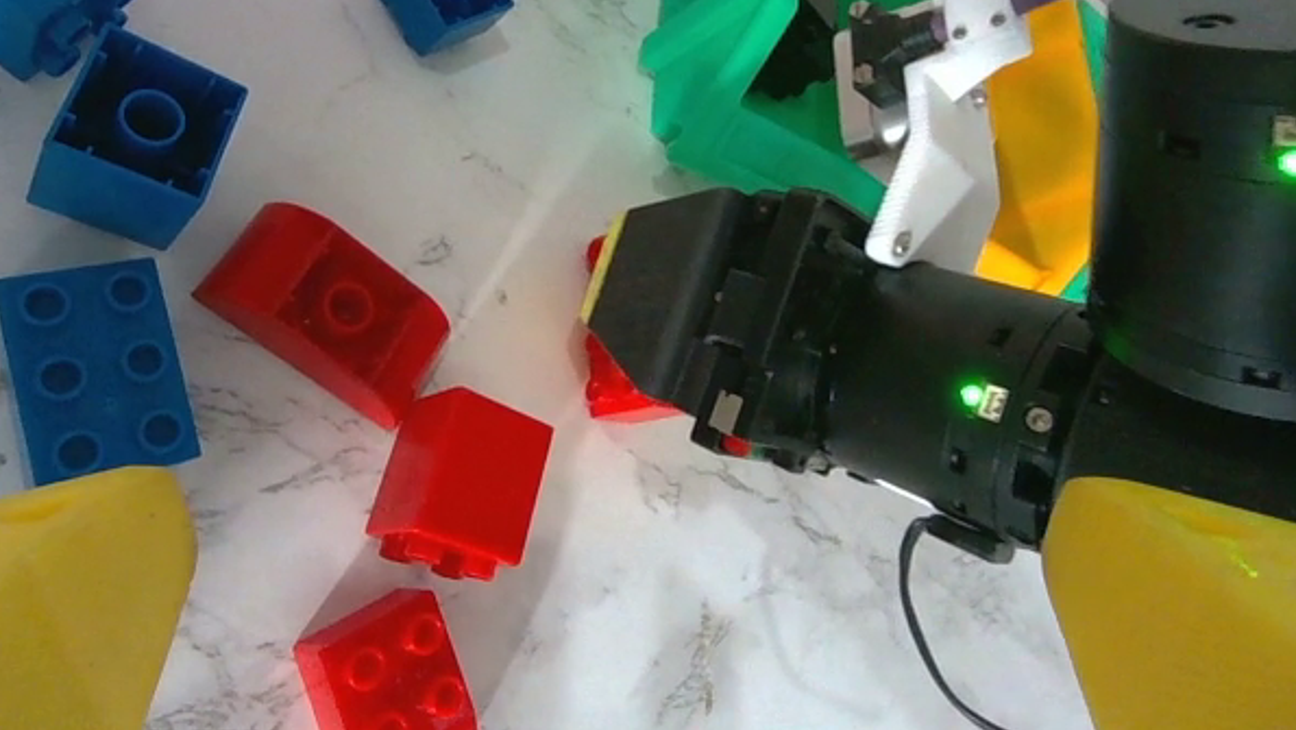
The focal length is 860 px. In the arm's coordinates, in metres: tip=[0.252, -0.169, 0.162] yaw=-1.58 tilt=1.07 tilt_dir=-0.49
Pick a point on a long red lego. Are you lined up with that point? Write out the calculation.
Long red lego: pixel (460, 489)
Where the gripper would land if it went straight down: (219, 547)
Offset right in the image ≈ 0.047 m
Offset up in the image ≈ 0.014 m
Image right, in the arm's axes = (cos(yaw), sin(yaw)) = (cos(-1.58), sin(-1.58)) = (-0.009, -1.000)
Image up, in the arm's axes = (-sin(yaw), cos(yaw)) = (1.000, -0.009)
Move = offset right × image right + offset up × image up = 0.047 × (-0.009, -1.000) + 0.014 × (1.000, -0.009) = (0.014, -0.047) m
Target = tip + move = (0.252, -0.169) + (0.014, -0.047) = (0.266, -0.216) m
Length of the move = √(0.014² + (-0.047)²) = 0.049 m
Lined up (within 0.02 m)? 0.049 ≥ 0.02, so no
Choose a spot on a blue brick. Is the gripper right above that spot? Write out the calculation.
Blue brick: pixel (136, 144)
Where the gripper would land if it went straight down: (219, 547)
Offset right in the image ≈ -0.042 m
Offset up in the image ≈ 0.079 m
Image right, in the arm's axes = (cos(yaw), sin(yaw)) = (cos(-1.58), sin(-1.58)) = (-0.009, -1.000)
Image up, in the arm's axes = (-sin(yaw), cos(yaw)) = (1.000, -0.009)
Move = offset right × image right + offset up × image up = -0.042 × (-0.009, -1.000) + 0.079 × (1.000, -0.009) = (0.079, 0.041) m
Target = tip + move = (0.252, -0.169) + (0.079, 0.041) = (0.331, -0.128) m
Length of the move = √(0.079² + 0.041²) = 0.089 m
Lined up (within 0.02 m)? 0.089 ≥ 0.02, so no
